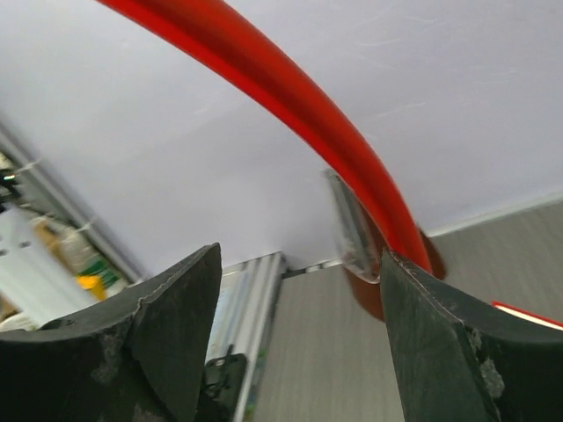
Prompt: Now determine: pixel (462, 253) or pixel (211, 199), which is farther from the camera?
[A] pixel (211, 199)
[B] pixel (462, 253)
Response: A

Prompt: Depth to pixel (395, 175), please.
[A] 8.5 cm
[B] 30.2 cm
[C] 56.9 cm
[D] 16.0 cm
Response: C

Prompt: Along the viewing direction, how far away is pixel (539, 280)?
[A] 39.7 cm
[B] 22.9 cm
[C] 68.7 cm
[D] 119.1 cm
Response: A

